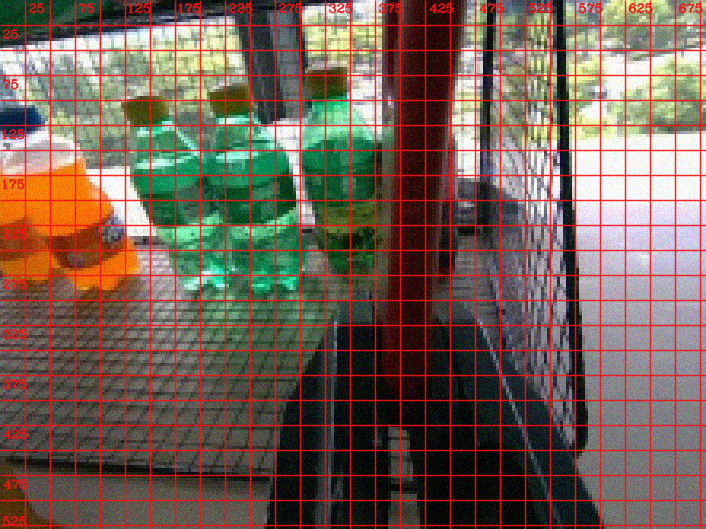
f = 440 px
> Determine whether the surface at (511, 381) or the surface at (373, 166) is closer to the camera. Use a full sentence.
When the surface at (511, 381) and the surface at (373, 166) are compared by distance to the camera, the closer is the surface at (511, 381).
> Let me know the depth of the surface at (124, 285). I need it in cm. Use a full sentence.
In this image, the depth of the surface at (124, 285) is roughly 37.5 cm.
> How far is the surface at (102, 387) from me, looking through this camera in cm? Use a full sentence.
From where the picture was taken, the surface at (102, 387) is about 27.1 cm away.
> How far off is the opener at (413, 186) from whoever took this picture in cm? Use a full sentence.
The opener at (413, 186) appears at a camera distance of 5.5 cm.
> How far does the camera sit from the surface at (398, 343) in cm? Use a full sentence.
The distance between the lens and the surface at (398, 343) is 6.1 cm.
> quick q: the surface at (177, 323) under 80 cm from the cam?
Yes.
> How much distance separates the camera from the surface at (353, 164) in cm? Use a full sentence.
In this image, the depth of the surface at (353, 164) is roughly 31.6 cm.
